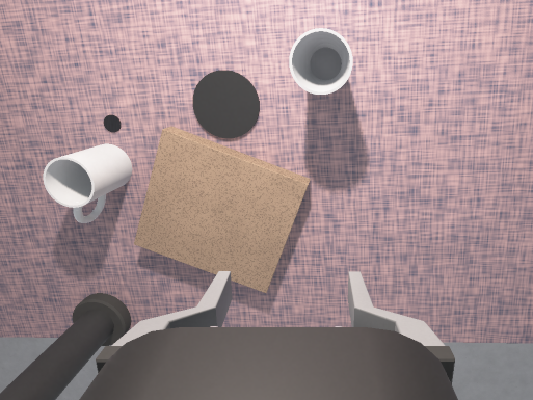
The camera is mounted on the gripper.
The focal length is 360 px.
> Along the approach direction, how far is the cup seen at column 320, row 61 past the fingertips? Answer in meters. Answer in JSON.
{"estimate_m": 0.355}
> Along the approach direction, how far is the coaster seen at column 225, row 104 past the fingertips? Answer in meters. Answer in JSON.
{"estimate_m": 0.366}
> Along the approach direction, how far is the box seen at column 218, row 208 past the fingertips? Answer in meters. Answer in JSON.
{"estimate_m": 0.342}
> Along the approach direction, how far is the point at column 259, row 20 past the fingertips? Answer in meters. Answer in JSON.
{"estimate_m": 0.366}
